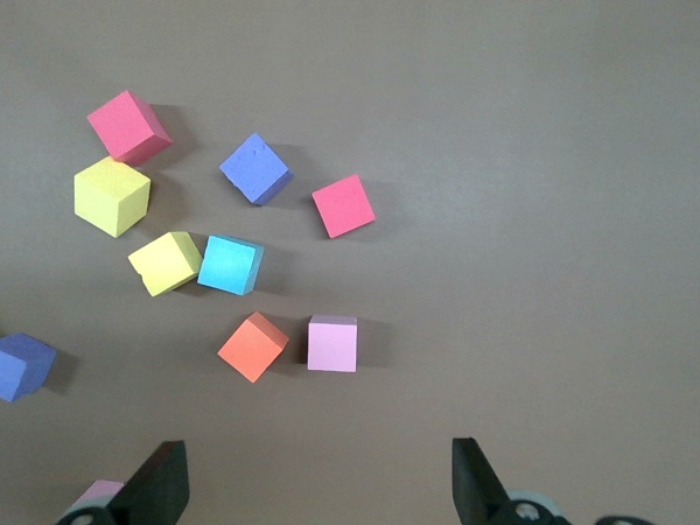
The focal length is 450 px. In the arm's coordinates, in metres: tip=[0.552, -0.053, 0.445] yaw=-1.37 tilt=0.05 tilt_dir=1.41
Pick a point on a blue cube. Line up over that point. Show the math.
Blue cube: pixel (256, 169)
Going straight down, the gripper lands at: (353, 292)
Offset right in the picture ≈ -0.111 m
Offset up in the picture ≈ 0.155 m
Picture right, in the arm's axes = (cos(yaw), sin(yaw)) = (cos(-1.37), sin(-1.37)) = (0.199, -0.980)
Picture up, in the arm's axes = (-sin(yaw), cos(yaw)) = (0.980, 0.199)
Move = offset right × picture right + offset up × picture up = -0.111 × (0.199, -0.980) + 0.155 × (0.980, 0.199) = (0.130, 0.140) m
Target = tip + move = (0.552, -0.053) + (0.130, 0.140) = (0.682, 0.087) m
Length of the move = √(0.130² + 0.140²) = 0.191 m
Lined up before the move (within 0.02 m)? 0.191 ≥ 0.02, so no
